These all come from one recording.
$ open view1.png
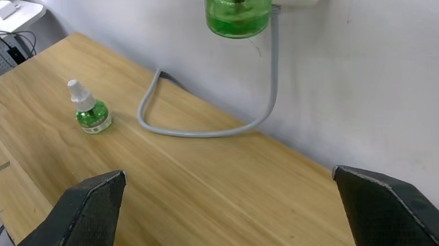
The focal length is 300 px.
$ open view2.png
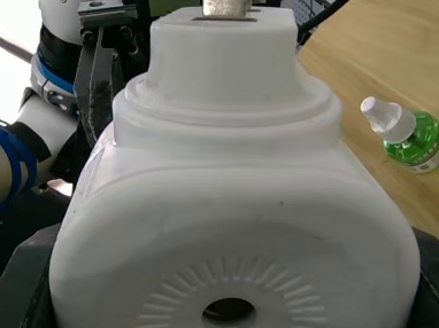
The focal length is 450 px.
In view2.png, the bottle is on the right.
